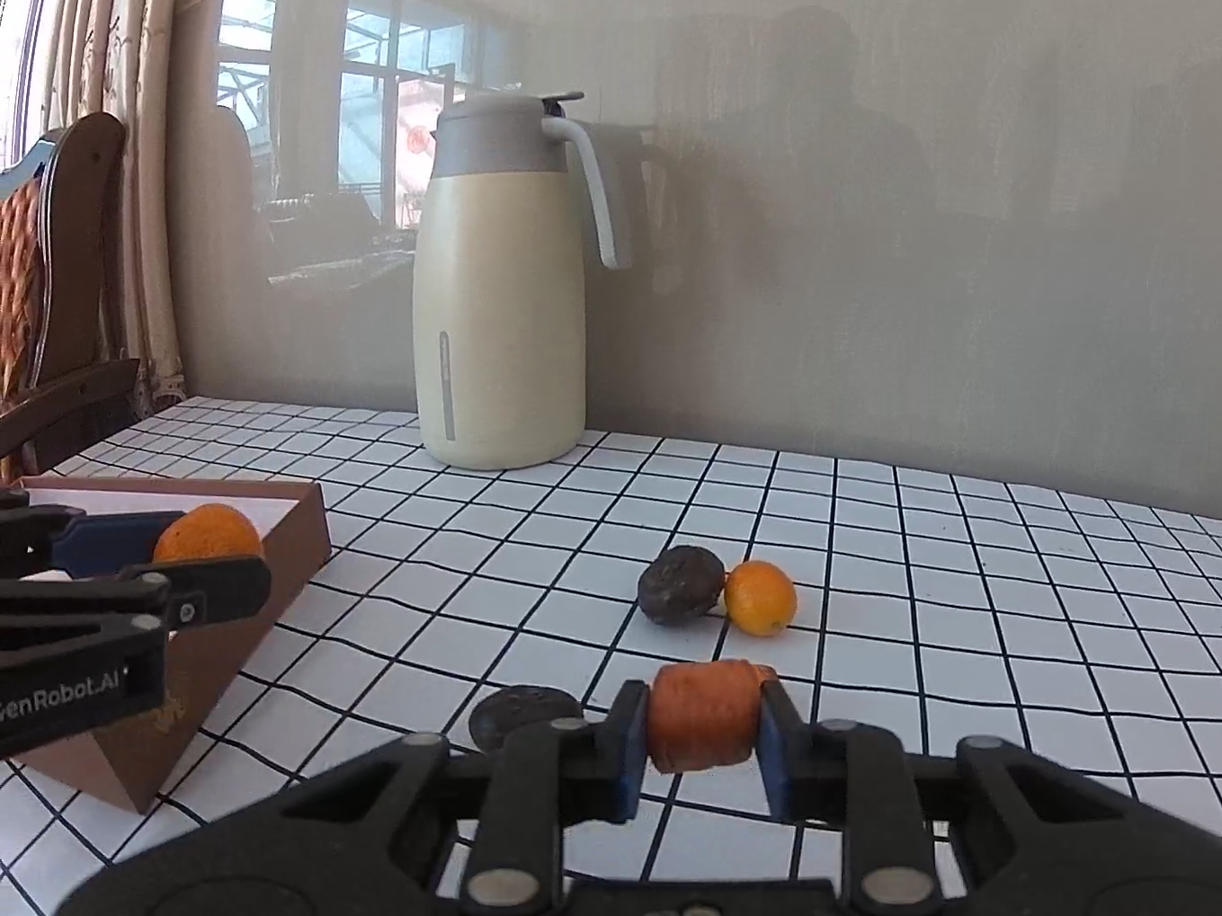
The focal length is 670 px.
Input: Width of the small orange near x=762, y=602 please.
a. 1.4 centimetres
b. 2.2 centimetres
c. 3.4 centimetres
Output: c
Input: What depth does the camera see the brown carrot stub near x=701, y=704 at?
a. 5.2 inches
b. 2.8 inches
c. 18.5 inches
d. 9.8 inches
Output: a
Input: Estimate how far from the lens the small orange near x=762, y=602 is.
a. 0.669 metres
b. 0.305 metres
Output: b
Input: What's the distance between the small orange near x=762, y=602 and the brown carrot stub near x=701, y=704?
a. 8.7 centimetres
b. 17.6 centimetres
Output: b
